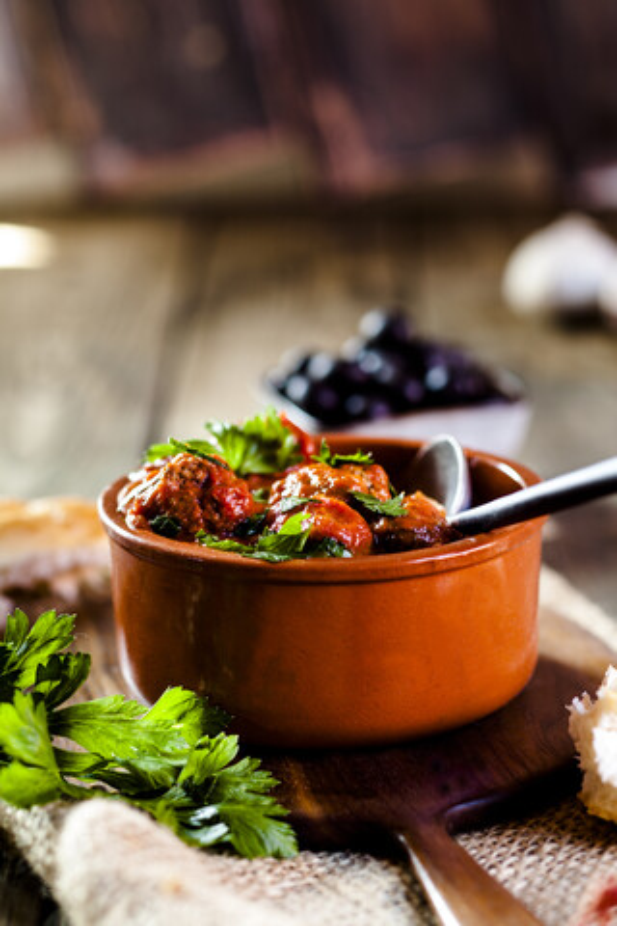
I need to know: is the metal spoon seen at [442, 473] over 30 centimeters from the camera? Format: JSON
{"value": true}
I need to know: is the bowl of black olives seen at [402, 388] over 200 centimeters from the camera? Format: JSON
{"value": false}
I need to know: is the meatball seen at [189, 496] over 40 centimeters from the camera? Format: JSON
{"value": true}
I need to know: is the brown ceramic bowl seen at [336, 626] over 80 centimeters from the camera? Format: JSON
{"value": false}
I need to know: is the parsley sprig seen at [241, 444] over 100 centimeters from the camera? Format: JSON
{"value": false}
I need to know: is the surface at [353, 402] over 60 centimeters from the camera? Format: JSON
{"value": true}
